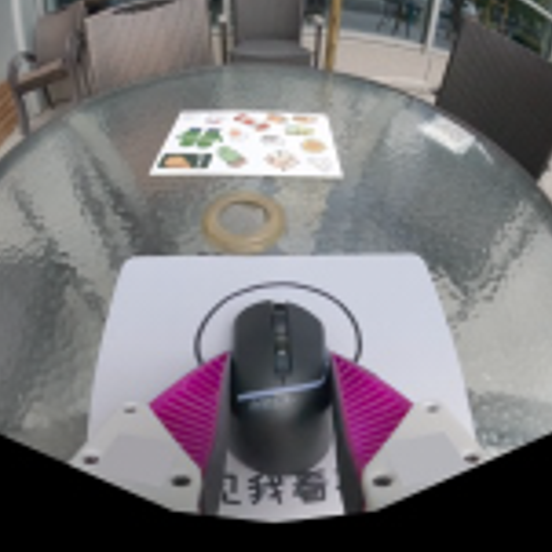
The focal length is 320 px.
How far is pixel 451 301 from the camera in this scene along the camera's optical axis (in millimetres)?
245

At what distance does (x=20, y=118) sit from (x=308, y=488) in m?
2.809

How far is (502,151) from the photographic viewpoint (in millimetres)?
404

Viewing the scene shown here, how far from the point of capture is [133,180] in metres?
0.322

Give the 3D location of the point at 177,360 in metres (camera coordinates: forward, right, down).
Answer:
(0.210, -0.068, 0.060)

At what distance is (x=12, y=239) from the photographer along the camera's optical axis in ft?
0.877

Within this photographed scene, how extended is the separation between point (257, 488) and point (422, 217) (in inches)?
11.21

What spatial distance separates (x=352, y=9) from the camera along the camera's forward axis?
78.72 inches

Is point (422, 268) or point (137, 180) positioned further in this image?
point (137, 180)

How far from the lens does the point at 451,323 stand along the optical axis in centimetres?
23.3

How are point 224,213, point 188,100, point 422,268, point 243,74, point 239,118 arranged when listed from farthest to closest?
point 243,74 → point 188,100 → point 239,118 → point 224,213 → point 422,268

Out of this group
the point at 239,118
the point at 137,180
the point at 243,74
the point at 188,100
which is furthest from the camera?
the point at 243,74

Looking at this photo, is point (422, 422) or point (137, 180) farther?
point (137, 180)

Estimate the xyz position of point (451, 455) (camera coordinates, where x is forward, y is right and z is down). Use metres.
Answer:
(0.072, 0.051, 0.055)

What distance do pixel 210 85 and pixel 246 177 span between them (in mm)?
280

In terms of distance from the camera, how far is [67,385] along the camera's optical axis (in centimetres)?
19.1

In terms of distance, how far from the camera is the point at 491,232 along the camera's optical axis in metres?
0.295

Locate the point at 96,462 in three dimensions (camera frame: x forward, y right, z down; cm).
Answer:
(7.1, -5.3, 5.9)

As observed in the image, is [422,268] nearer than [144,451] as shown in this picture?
No

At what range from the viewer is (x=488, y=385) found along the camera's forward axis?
199 mm

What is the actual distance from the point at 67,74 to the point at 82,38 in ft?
1.313

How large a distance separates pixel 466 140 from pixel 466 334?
0.349m

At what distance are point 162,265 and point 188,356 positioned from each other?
86 millimetres
